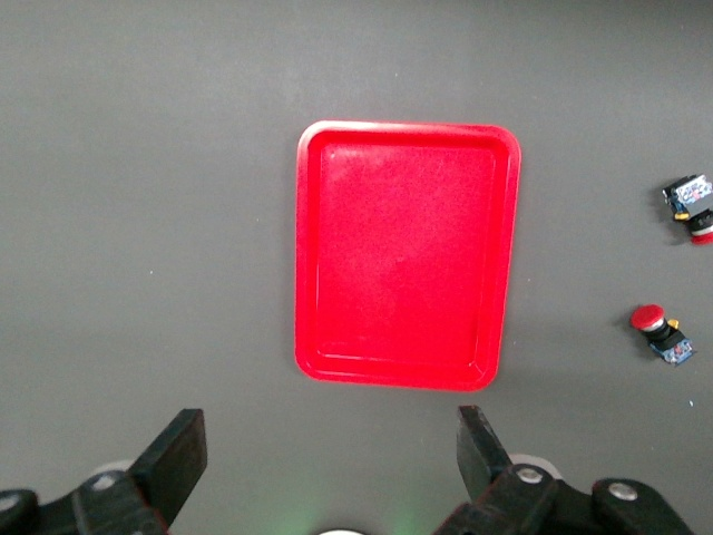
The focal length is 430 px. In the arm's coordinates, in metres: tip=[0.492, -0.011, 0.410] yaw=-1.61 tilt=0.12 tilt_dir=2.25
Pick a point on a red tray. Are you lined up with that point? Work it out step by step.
Red tray: at (407, 255)
Where the gripper would land: (381, 266)
Offset right in the image ≈ 0.032 m
Offset up in the image ≈ 0.014 m
Image right, in the arm's axes = (cos(yaw), sin(yaw)) = (cos(-1.61), sin(-1.61)) = (-0.039, -0.999)
Image up, in the arm's axes = (-sin(yaw), cos(yaw)) = (0.999, -0.039)
Move = offset right × image right + offset up × image up = 0.032 × (-0.039, -0.999) + 0.014 × (0.999, -0.039) = (0.013, -0.033) m
New position = tip + move = (0.492, -0.011) + (0.013, -0.033) = (0.505, -0.044) m
Length of the move = √(0.013² + (-0.033)²) = 0.035 m
Lined up (within 0.02 m)? 0.035 ≥ 0.02, so no
